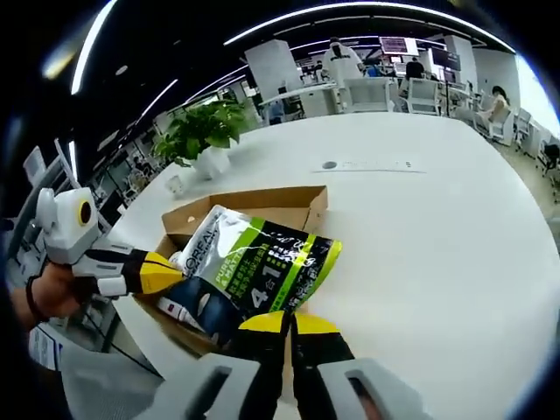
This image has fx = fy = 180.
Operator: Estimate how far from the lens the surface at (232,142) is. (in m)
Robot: 1.060 m
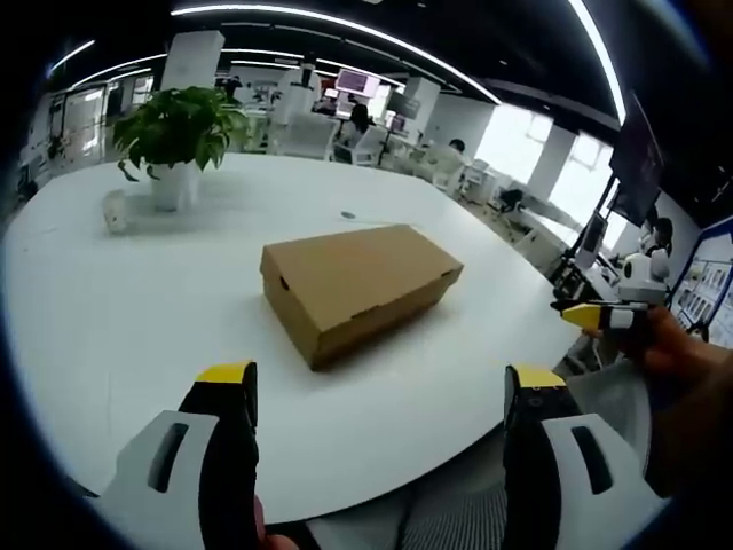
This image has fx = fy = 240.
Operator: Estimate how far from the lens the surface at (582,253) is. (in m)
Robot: 0.763 m
